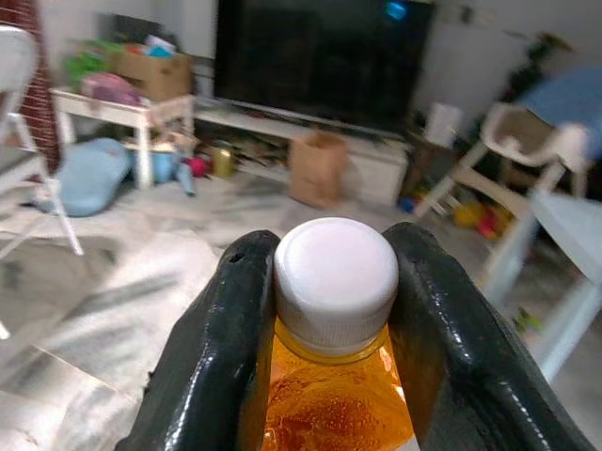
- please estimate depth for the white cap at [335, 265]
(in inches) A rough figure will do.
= 3
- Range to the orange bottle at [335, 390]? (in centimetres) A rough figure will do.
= 9
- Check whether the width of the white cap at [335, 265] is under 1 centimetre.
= No
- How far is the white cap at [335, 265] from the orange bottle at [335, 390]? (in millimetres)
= 35
